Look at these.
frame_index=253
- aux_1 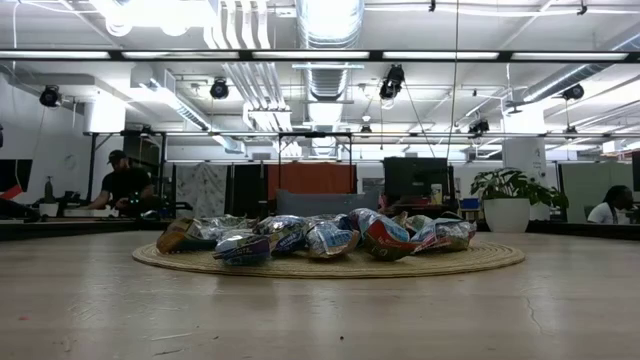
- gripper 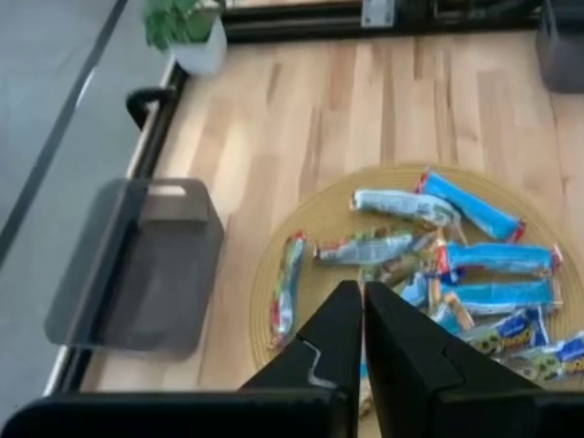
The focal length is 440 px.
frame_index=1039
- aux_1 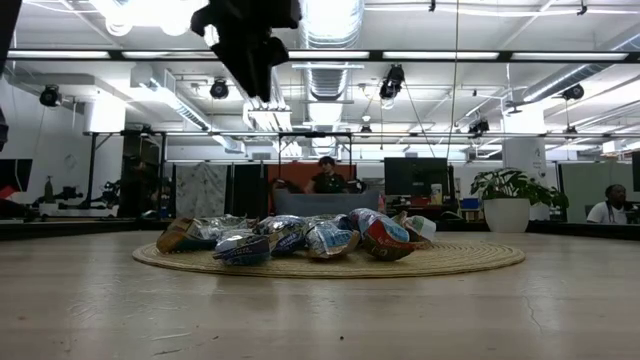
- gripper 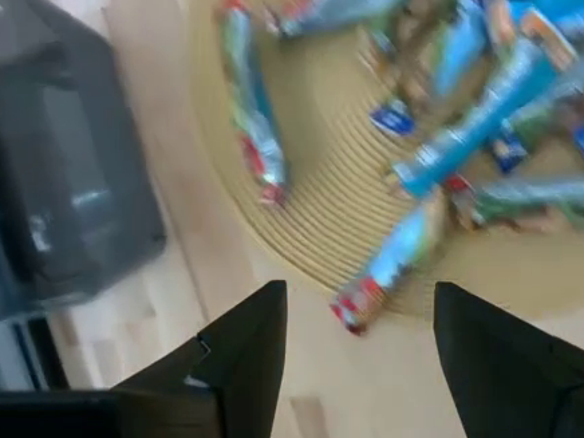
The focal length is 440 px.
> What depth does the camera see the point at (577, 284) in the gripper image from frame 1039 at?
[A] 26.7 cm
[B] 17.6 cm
[A]
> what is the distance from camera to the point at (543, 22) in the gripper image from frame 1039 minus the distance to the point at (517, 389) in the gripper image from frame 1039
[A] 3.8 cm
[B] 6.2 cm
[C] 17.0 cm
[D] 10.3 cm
[C]
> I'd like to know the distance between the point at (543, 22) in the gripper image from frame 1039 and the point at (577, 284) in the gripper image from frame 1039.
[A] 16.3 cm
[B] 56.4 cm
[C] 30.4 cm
[A]
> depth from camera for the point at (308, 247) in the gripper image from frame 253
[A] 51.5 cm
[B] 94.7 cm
[A]
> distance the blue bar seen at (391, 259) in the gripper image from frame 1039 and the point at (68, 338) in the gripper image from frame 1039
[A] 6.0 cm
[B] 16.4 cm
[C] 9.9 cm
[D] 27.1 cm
[D]
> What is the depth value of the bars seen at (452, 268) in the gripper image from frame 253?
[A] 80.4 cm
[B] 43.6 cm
[B]
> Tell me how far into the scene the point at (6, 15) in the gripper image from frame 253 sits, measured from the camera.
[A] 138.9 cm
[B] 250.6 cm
[B]
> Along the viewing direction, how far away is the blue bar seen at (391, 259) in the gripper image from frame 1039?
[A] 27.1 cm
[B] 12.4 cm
[A]
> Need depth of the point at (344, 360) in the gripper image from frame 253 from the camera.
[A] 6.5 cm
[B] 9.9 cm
[A]
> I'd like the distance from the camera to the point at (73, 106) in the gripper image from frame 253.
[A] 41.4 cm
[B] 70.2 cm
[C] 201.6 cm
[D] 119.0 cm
[C]
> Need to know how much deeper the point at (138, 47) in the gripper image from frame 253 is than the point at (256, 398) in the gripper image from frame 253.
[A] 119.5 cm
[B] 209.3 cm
[B]
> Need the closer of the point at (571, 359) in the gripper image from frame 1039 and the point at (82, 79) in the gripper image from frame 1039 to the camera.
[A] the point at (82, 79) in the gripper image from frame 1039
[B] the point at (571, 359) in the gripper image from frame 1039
[B]
